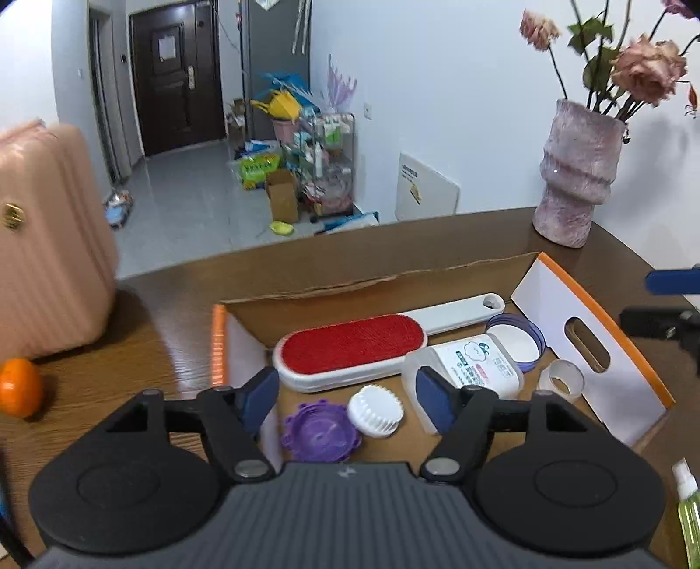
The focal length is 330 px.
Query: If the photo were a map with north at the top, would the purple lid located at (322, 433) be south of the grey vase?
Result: yes
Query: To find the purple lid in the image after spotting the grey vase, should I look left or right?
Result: left
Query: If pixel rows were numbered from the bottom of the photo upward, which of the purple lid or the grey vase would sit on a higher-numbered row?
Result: the grey vase
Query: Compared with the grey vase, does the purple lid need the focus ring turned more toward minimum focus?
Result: yes
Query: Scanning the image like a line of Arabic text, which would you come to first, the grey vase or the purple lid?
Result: the grey vase
